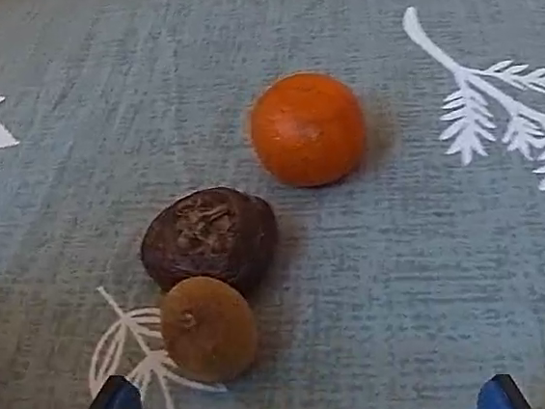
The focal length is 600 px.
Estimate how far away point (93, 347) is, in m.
0.169
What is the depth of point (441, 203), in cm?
19.5
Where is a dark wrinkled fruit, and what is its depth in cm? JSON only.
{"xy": [216, 231], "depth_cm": 16.7}
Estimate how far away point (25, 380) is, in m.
0.162
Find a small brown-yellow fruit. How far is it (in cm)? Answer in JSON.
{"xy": [205, 318], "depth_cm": 14.7}
